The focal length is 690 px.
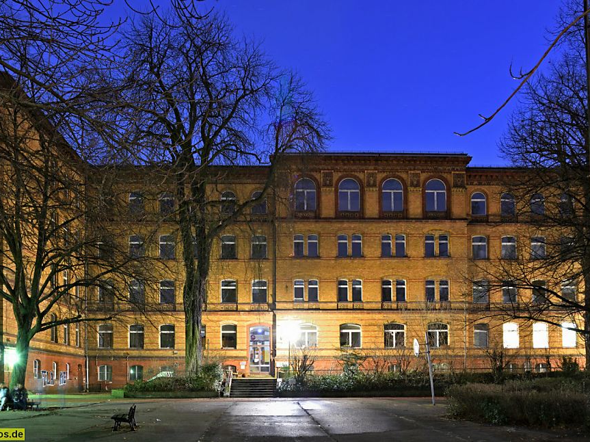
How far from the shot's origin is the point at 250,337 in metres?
50.1

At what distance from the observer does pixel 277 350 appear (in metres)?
49.2

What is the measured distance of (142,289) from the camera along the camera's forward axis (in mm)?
23023

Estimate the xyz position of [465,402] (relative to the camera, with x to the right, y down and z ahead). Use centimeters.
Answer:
(457, 486, 1840)

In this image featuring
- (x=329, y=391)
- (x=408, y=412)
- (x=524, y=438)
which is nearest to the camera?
(x=524, y=438)

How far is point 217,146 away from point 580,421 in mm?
19471

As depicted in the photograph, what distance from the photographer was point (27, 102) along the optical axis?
6504 mm

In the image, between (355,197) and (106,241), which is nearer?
(106,241)

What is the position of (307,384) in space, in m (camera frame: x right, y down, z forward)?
(0.61, 8.03, 33.75)

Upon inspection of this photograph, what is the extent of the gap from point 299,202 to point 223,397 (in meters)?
19.6

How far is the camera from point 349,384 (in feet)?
109

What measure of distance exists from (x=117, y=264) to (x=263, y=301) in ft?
96.9

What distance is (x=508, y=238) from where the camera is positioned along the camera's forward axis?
52271 millimetres

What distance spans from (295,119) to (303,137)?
3.11 feet

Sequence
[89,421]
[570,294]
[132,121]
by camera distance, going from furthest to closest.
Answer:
1. [570,294]
2. [89,421]
3. [132,121]

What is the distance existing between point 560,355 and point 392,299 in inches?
498

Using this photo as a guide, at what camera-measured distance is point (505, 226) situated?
51679mm

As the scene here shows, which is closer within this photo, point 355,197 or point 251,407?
point 251,407

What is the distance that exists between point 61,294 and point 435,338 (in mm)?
31873

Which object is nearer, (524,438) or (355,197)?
(524,438)

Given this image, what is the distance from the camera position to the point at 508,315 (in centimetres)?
2278

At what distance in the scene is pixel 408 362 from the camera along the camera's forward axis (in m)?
37.2

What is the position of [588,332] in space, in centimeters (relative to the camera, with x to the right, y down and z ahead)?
(958, 364, 2238)
